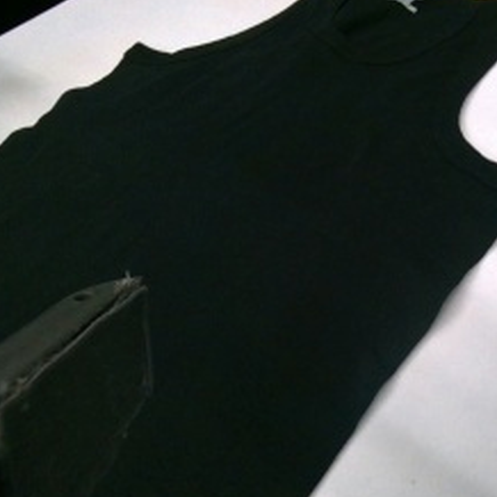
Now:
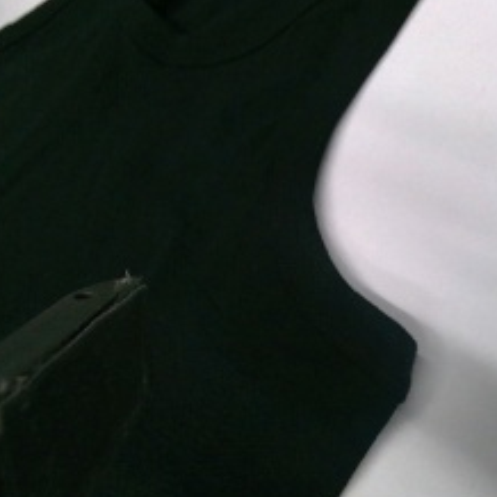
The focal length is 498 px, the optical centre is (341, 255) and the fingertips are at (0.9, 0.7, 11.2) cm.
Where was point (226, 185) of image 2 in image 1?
[400, 119]
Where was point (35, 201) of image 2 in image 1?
[268, 122]
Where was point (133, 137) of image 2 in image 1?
[334, 95]
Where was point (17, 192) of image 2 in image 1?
[254, 118]
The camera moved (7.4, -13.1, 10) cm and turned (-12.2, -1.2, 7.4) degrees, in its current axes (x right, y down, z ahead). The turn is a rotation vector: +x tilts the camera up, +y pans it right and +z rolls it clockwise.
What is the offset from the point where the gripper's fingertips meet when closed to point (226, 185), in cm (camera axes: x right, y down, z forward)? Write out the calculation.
Same point in image 1: (400, 119)
Lens distortion: small
Corrected for the turn = (400, 119) rotated by (12.2, 1.2, -7.4) degrees = (389, -12)
Shift in y = -12 - 185 = -197 px
Pixels from centre = -12 - 255 = -267 px
Depth = (focal length · move down - pixels from centre · move ahead) / shift = (498 · (-13.1) - (-267) · 10) / (-197) = (-6523.8 - (-2670)) / (-197) = -3853.8 / (-197) = 19.6 cm
Right of the camera = (x - centre x) · depth / focal length = (226 - 341) · 19.6 / 498 = -4.5 cm
Down from the camera = (y - centre y) · depth / focal length = (185 - 255) · 19.6 / 498 = -2.8 cm
From the fingertips = (right, down, depth) - fingertips = (-4.5, -2.8, 19.6) - (0.9, 0.7, 11.2) = (-5.4, -3.5, 8.4) cm
If I closed now, would that point be between the fingertips? no
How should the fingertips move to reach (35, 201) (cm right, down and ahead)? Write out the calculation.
Same point in image 1: (268, 122)
Lens distortion: small
Corrected for the turn = (268, 122) rotated by (12.2, 1.2, -7.4) degrees = (248, 12)
Shift in x = 248 - 35 = 213 px
Pixels from centre = 248 - 341 = -93 px
Depth = (focal length · move right - pixels from centre · move ahead) / shift = (498 · 7.4 - (-93) · 10) / 213 = (3685.2 - (-930)) / 213 = 4615.2 / 213 = 21.7 cm
Right of the camera ≈ -13.5 cm
Down from the camera ≈ -2.4 cm
From the fingertips = (right, down, depth) - fingertips = (-13.5, -2.4, 21.7) - (0.9, 0.7, 11.2) = (-14.4, -3.1, 10.5) cm
If I closed now, would that point be between the fingertips? no
